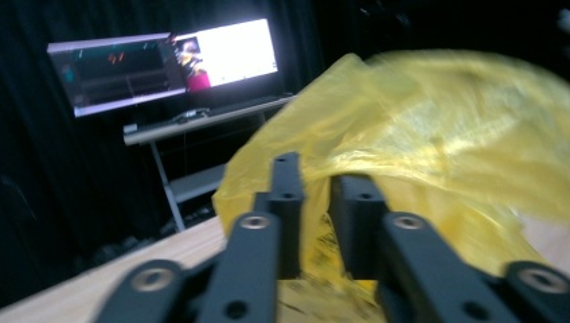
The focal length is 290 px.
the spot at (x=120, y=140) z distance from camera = 1.81 m
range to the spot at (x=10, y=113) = 1.54 m
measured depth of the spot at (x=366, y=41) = 1.50 m
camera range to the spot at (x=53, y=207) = 1.71 m
